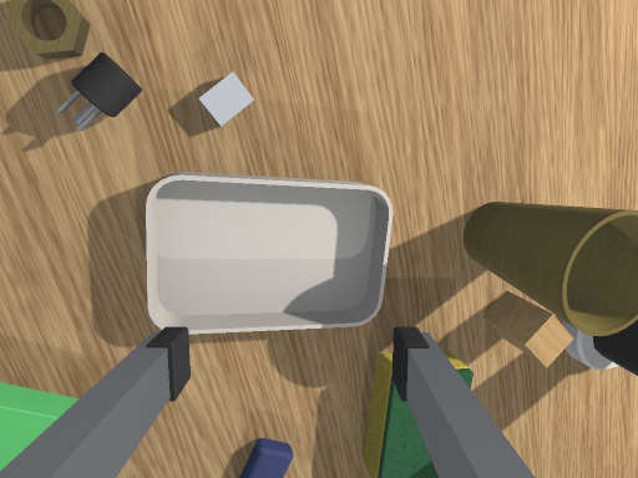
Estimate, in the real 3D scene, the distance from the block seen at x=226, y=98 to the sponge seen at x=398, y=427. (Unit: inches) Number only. 10.8
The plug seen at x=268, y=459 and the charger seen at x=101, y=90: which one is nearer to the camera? charger
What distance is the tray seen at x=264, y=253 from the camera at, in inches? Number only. 11.3
